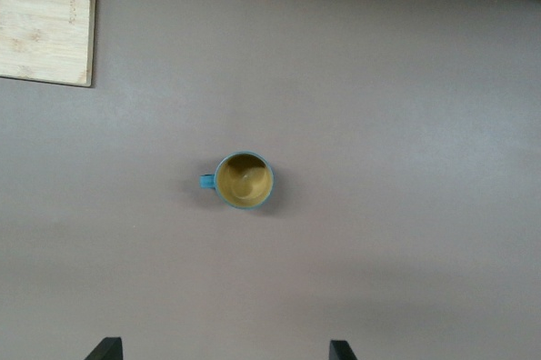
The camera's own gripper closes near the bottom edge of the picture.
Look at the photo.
(1) How much must you move, and which ways, to put your fingers on the cup at x=245, y=180? In cm, please.
Solution: 0.3 cm to the right, then 7.5 cm up, then 43.3 cm forward
